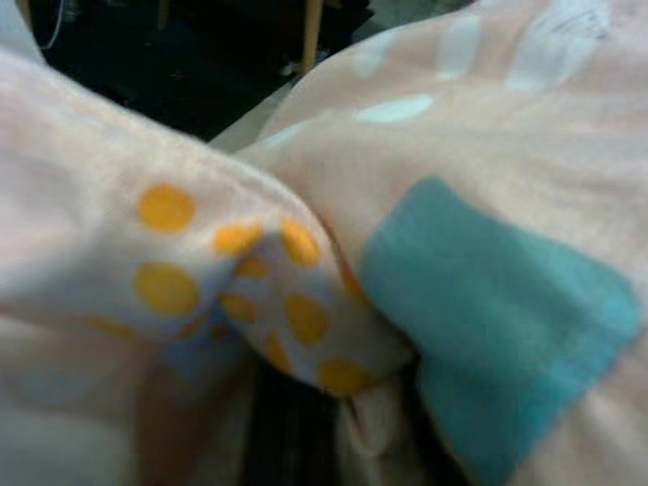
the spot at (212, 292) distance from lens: 61 mm
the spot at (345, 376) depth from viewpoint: 65 mm
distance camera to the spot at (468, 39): 99 mm
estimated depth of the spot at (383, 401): 65 mm
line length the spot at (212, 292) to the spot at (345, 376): 24 mm
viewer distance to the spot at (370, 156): 70 mm
